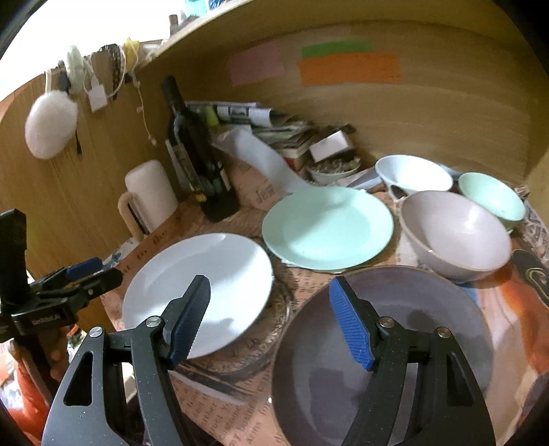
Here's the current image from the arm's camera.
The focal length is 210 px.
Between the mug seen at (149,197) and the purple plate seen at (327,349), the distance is 0.36 metres.
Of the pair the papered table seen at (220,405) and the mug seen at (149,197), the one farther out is the mug.
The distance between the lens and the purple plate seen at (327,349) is 0.15 metres.
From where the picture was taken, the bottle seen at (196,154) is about 0.33 metres away.
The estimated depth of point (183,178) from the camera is 0.44 metres.
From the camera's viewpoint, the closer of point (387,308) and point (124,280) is point (387,308).
